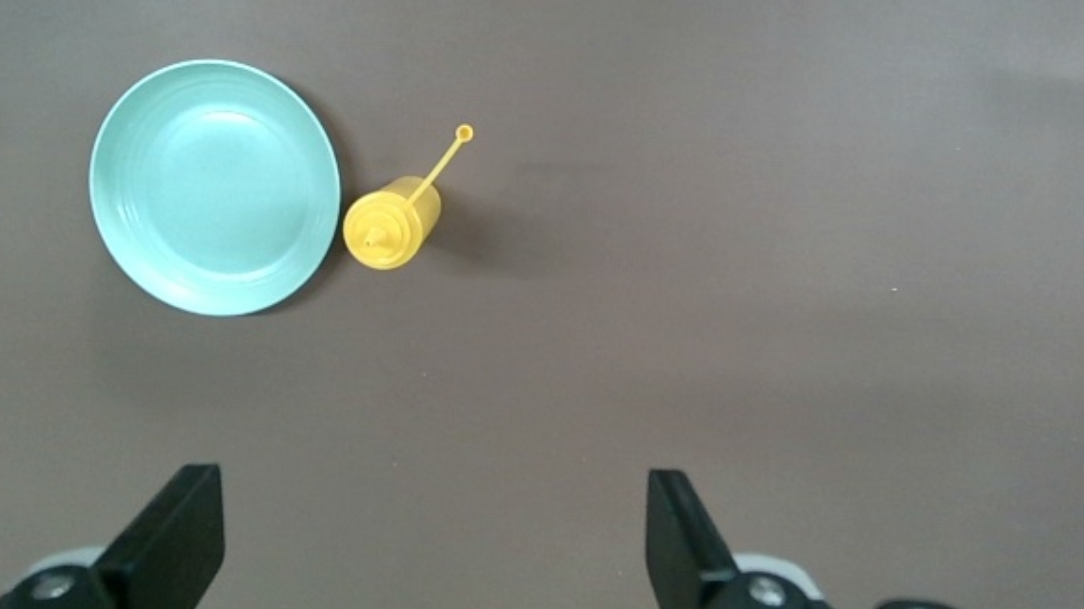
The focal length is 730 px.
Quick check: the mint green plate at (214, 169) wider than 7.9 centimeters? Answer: Yes.
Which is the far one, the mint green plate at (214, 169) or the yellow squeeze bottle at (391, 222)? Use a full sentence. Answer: From the camera's viewpoint, the farther of the mint green plate at (214, 169) and the yellow squeeze bottle at (391, 222) is the mint green plate.
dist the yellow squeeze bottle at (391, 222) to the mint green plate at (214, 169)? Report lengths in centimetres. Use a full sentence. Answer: The Euclidean distance from the yellow squeeze bottle at (391, 222) to the mint green plate at (214, 169) measures 22.4 centimeters.
